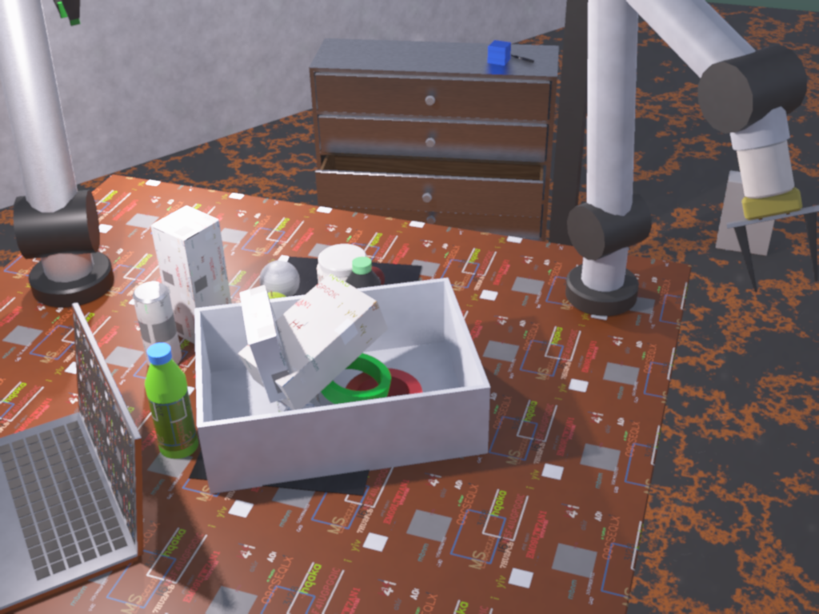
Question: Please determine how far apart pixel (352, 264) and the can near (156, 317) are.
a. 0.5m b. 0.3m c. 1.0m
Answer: b. 0.3m

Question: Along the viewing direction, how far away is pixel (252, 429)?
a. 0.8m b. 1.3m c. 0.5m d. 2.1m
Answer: b. 1.3m

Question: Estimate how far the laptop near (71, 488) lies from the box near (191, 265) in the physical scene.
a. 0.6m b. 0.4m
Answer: b. 0.4m

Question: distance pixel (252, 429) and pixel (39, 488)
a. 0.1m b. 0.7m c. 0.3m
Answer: c. 0.3m

